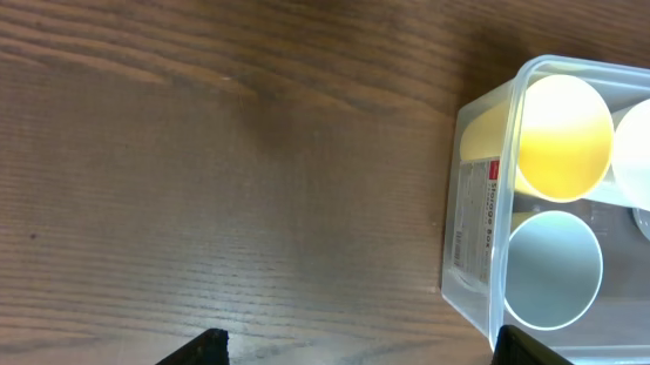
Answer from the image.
Sideways move to line up with the container at pixel (483, 223), please. (Unit: centimetres) Roughly is fine.
=> right: 7 cm
How far should the end effector advance along its axis to be level with the container at pixel (483, 223)? (Unit: centimetres) Roughly is fine.
=> 13 cm
